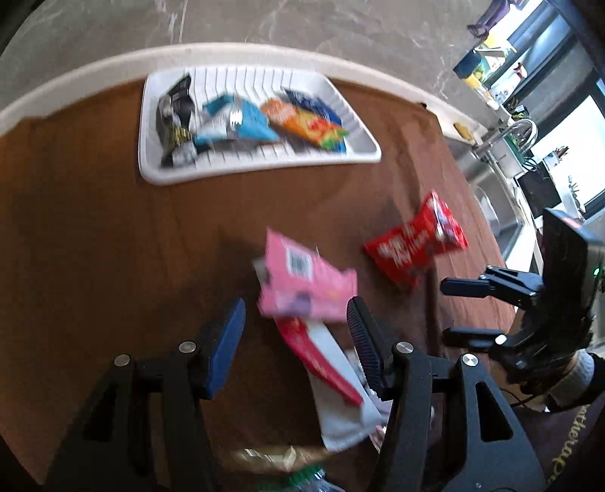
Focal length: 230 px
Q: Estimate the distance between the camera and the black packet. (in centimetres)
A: 19.7 cm
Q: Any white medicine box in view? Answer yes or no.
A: No
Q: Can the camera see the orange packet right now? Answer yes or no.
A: Yes
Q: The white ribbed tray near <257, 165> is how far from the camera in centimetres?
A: 21.5 cm
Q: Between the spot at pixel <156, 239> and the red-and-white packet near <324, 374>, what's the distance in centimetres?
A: 17.6 cm
